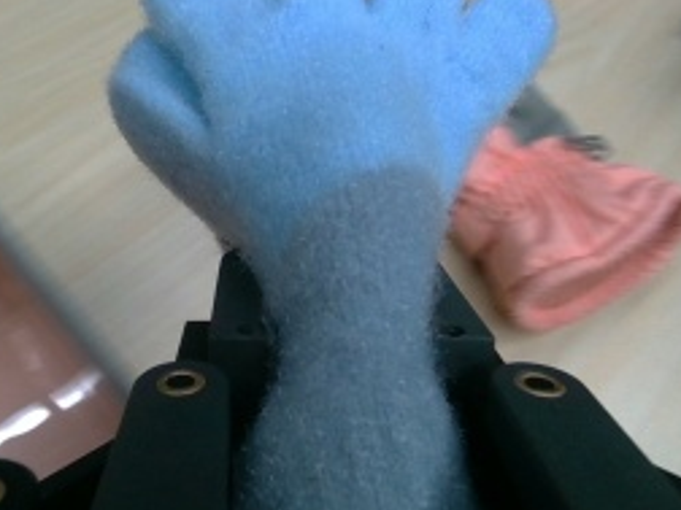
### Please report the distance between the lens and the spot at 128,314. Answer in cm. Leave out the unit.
24.2

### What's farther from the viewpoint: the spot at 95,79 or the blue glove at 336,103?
spot at 95,79

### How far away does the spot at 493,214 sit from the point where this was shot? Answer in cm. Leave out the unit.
25.8

